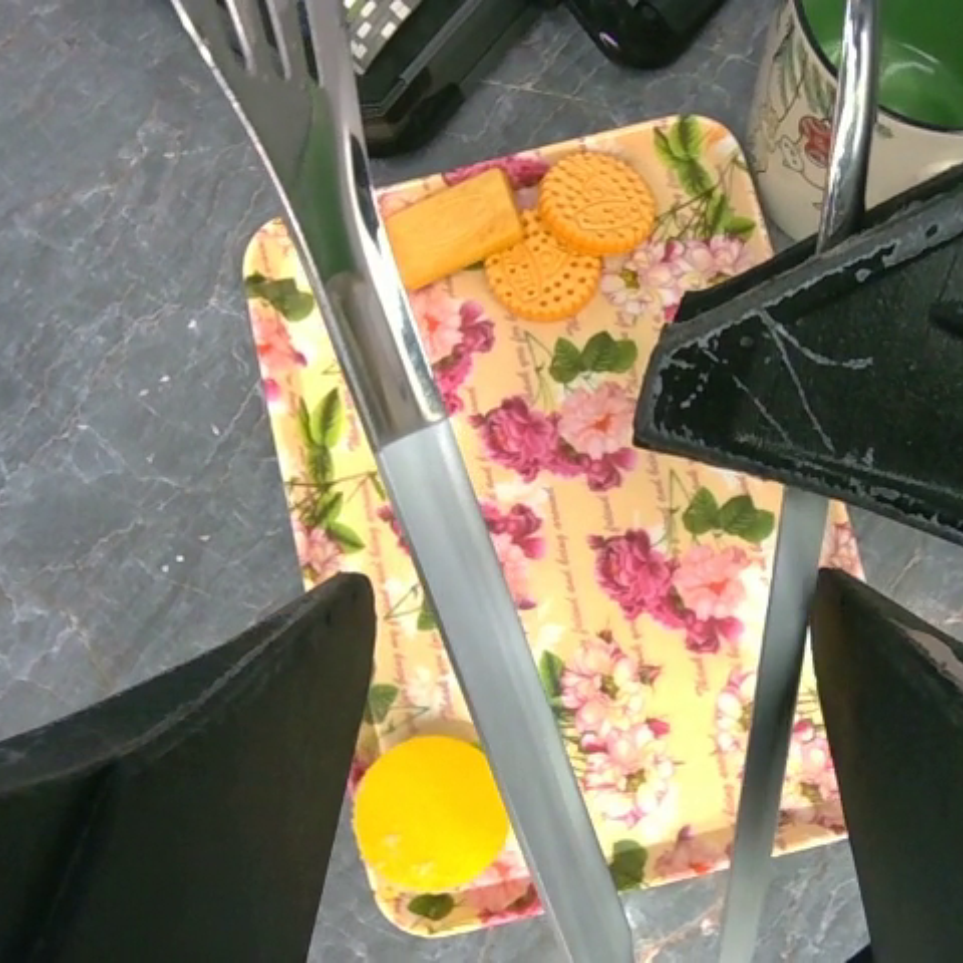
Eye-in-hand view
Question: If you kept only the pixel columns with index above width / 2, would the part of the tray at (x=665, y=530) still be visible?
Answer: yes

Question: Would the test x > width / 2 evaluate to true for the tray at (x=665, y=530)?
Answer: yes

